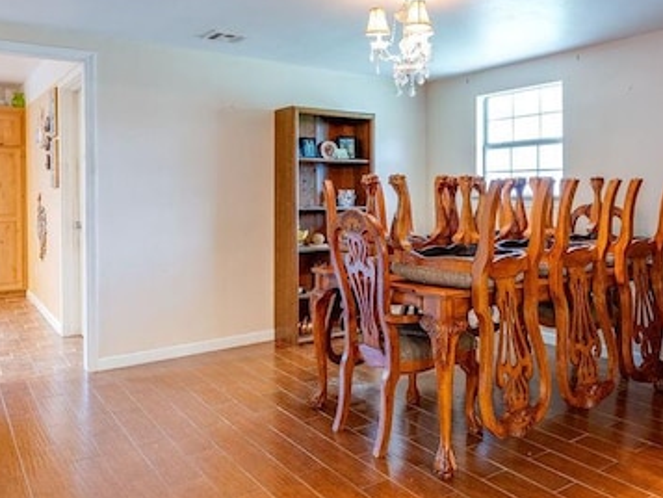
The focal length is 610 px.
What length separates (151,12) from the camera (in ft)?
12.1

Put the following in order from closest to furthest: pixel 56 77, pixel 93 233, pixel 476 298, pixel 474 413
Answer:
pixel 476 298 < pixel 474 413 < pixel 93 233 < pixel 56 77

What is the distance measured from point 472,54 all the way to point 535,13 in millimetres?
1121

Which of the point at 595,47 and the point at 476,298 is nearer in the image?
the point at 476,298

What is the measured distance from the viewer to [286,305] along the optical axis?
514 centimetres

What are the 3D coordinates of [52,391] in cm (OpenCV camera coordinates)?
(-180, 91, 395)

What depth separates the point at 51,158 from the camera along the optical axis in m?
5.83

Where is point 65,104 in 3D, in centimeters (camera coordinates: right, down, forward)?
(-237, -129, 537)

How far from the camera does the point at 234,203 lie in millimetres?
5035

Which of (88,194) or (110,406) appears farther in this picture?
(88,194)

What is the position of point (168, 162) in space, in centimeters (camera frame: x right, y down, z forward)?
(-126, -67, 466)

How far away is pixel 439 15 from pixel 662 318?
92.5 inches

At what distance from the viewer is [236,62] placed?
194 inches

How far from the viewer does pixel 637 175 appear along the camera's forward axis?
449cm

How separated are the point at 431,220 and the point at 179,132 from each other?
2839mm

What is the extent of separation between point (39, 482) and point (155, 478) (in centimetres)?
50

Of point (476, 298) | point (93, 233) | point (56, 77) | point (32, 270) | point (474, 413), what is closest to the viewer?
point (476, 298)

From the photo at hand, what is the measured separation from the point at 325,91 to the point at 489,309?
10.8ft

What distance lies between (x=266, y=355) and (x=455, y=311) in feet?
7.75

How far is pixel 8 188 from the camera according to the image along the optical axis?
7.11 metres

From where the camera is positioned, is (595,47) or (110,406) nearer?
(110,406)

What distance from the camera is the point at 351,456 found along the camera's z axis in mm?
3005

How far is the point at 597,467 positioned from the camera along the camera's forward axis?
2.90m
